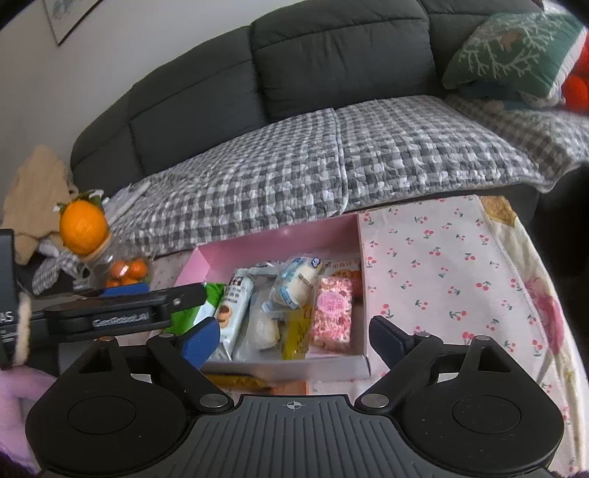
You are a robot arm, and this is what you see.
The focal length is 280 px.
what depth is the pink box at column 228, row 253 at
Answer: 16.0 inches
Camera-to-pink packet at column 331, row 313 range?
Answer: 9.3 inches
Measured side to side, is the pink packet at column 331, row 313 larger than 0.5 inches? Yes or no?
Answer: yes
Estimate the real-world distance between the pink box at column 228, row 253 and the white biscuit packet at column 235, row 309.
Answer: 4.8 inches
